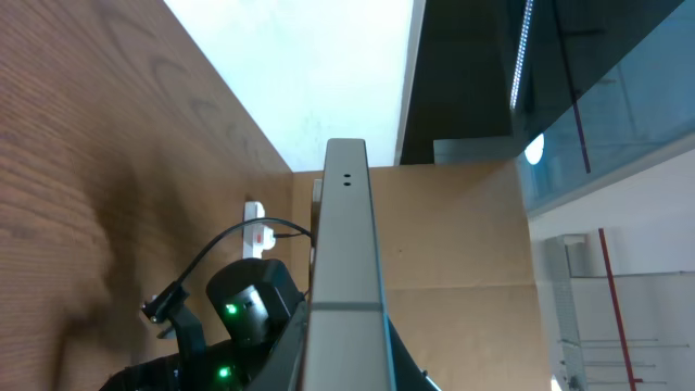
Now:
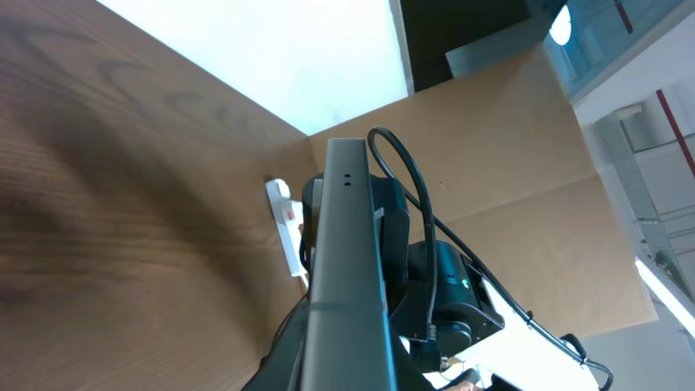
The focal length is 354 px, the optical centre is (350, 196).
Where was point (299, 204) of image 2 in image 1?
[270, 231]
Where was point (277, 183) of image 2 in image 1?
[256, 205]
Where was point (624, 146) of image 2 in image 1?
[564, 268]
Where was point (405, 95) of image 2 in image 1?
[391, 164]
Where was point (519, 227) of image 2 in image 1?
[458, 312]
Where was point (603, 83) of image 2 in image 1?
[558, 208]
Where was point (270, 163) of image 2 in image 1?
[255, 186]
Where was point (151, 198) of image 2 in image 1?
[150, 183]
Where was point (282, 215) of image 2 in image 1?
[252, 236]
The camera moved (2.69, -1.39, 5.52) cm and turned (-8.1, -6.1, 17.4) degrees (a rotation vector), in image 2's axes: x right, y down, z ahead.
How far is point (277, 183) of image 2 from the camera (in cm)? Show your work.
Same point in image 1: (256, 205)
Lens distortion: small
With the camera's turn undone = (256, 205) rotated by (8.1, 6.1, -17.4) degrees = (294, 177)
Disparity in x = 294 - 277 = 17 px
Pixels from centre = 294 - 350 = -56 px
Depth = (focal length × move right - pixels from centre × move ahead) / disparity = (354 × 2.69 - (-56) × 5.52) / 17 = (952.26 - (-309.12)) / 17 = 1261.38 / 17 = 74.2 cm
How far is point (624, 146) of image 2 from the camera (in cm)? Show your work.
Same point in image 1: (564, 268)
Lens distortion: small
With the camera's turn undone = (564, 268) rotated by (8.1, 6.1, -17.4) degrees = (622, 144)
Disparity in x = 622 - 624 = -2 px, too small to triangulate
Depth ≈ 274.8 cm
